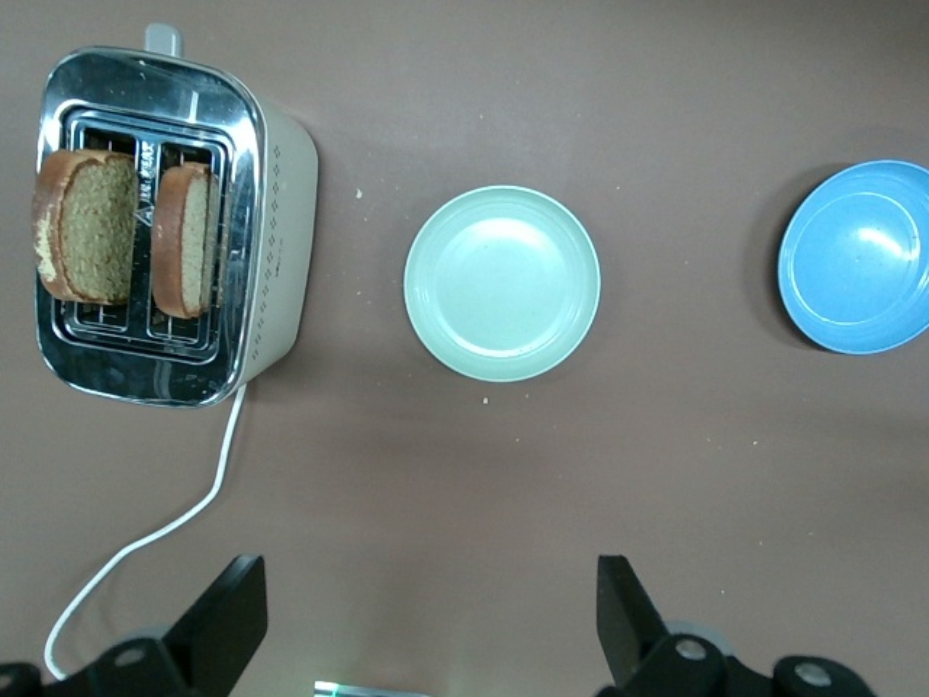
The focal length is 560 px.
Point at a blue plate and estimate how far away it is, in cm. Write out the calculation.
Location: (861, 257)
Edges: (852, 166), (852, 353)
Size in pixels = 353 - 166 = 187 px
True size ≈ 19.5 cm
Depth = focal length * true size / size in pixels = 560 * 19.5 / 187 = 58.4 cm
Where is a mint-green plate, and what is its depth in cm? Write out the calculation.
Location: (501, 283)
Edges: (432, 354), (573, 213)
Size in pixels = sqrt((573 - 432)^2 + (354 - 213)^2) = 199 px
True size ≈ 20.1 cm
Depth = focal length * true size / size in pixels = 560 * 20.1 / 199 = 56.6 cm
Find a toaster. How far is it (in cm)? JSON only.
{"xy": [277, 174], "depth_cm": 43.0}
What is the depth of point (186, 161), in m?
0.403
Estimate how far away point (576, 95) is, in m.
0.558
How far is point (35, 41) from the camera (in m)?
0.531
